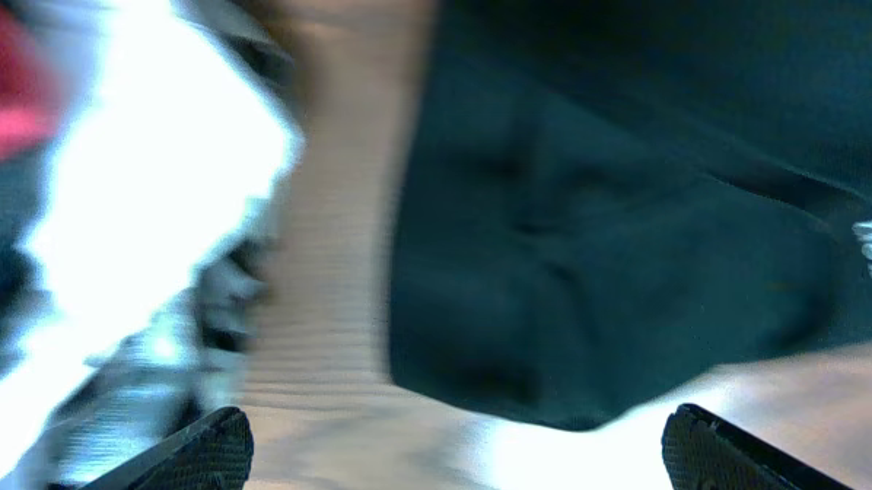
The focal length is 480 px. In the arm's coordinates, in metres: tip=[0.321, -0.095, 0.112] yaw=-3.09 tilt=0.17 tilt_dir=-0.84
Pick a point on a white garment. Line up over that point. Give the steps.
White garment: at (178, 150)
Going straight down, the gripper lands at: (485, 251)
Error right in the image: about -0.095 m
Error up in the image: about 0.048 m
Image right, in the arm's axes = (cos(yaw), sin(yaw)) = (cos(-3.09), sin(-3.09)) = (-0.999, -0.052)
Image up, in the arm's axes = (-sin(yaw), cos(yaw)) = (0.052, -0.999)
Move = error right * image right + error up * image up = -0.095 * (-0.999, -0.052) + 0.048 * (0.052, -0.999) = (0.097, -0.043) m
Goal = tip + move = (0.321, -0.095) + (0.097, -0.043) = (0.418, -0.138) m
Length of the move = sqrt(0.097^2 + (-0.043)^2) = 0.106 m
Already lined up (within 0.02 m)? 0.106 >= 0.02, so no
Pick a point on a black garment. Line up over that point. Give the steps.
Black garment: at (664, 143)
Going straight down, the gripper lands at: (485, 251)
Error right in the image: about 0.070 m
Error up in the image: about 0.047 m
Image right, in the arm's axes = (cos(yaw), sin(yaw)) = (cos(-3.09), sin(-3.09)) = (-0.999, -0.052)
Image up, in the arm's axes = (-sin(yaw), cos(yaw)) = (0.052, -0.999)
Move = error right * image right + error up * image up = 0.070 * (-0.999, -0.052) + 0.047 * (0.052, -0.999) = (-0.067, -0.051) m
Goal = tip + move = (0.321, -0.095) + (-0.067, -0.051) = (0.254, -0.146) m
Length of the move = sqrt((-0.067)^2 + (-0.051)^2) = 0.084 m
Already lined up (within 0.02 m)? 0.084 >= 0.02, so no
